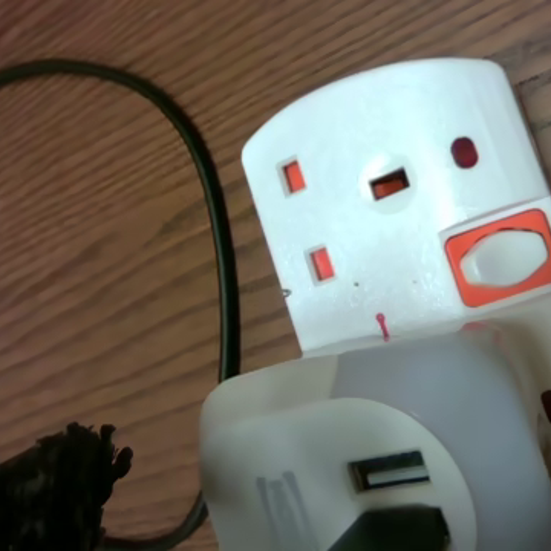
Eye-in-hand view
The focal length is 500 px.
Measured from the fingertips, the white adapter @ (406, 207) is 5 cm away.
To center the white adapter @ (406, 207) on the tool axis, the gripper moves 1 cm right and 4 cm up.
